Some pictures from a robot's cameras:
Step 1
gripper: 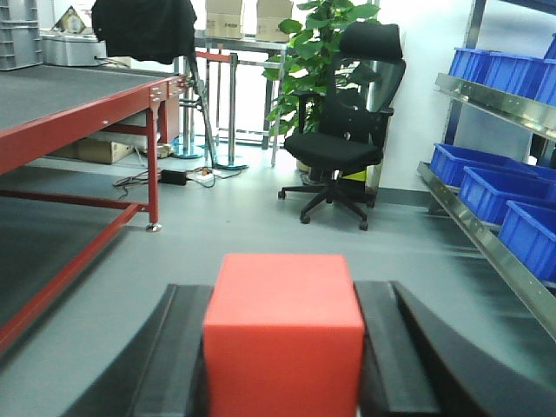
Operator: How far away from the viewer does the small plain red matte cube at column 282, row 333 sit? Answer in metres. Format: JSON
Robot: {"result_m": 0.10}
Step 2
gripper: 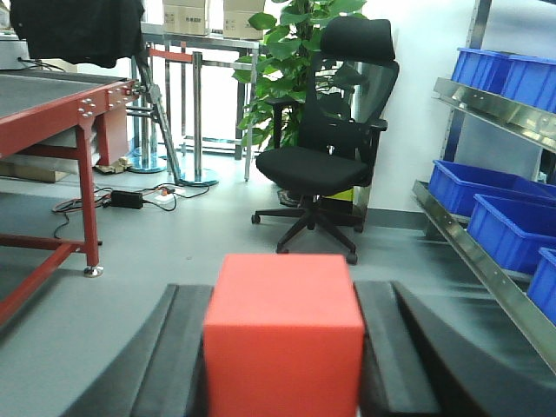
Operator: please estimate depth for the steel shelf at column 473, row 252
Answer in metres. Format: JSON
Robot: {"result_m": 1.68}
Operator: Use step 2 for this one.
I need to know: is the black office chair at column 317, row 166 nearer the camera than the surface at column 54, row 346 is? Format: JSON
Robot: {"result": false}
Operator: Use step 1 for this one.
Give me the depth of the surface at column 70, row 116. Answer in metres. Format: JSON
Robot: {"result_m": 1.45}
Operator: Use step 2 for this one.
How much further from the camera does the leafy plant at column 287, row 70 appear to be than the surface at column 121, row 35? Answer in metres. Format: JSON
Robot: {"result_m": 0.78}
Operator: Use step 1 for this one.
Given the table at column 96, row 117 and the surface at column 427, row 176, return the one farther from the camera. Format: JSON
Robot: {"result": "surface at column 427, row 176"}
